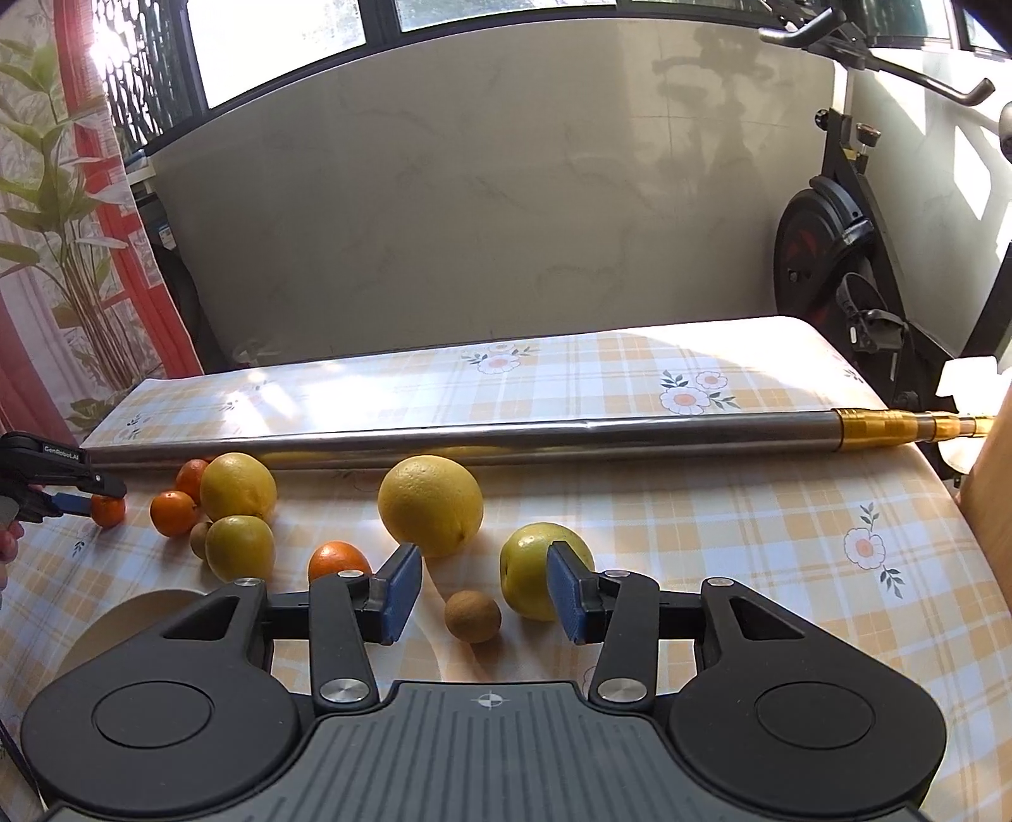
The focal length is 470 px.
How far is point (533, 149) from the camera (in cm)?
112.6
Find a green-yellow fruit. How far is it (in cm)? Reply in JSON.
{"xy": [529, 570], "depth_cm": 20.4}
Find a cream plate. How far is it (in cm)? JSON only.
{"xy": [127, 617], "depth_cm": 22.9}
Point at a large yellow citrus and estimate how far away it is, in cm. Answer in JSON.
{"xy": [431, 506], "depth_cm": 23.9}
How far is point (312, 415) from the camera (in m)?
0.421
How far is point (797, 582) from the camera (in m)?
0.204
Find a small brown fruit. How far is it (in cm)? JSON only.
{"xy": [473, 615], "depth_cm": 21.0}
